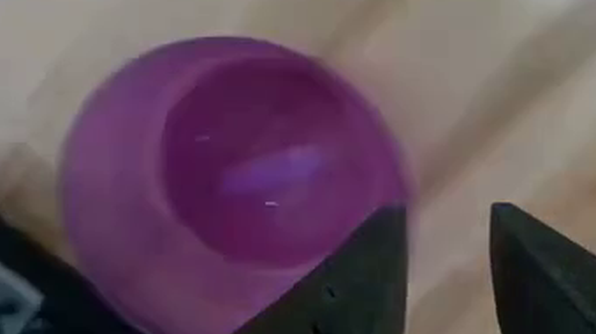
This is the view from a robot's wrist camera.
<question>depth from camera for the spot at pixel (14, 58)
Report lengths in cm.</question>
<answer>24.7 centimetres</answer>
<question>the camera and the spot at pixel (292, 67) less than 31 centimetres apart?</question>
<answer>Yes</answer>
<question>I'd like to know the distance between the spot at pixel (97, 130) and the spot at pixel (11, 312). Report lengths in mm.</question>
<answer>80 millimetres</answer>
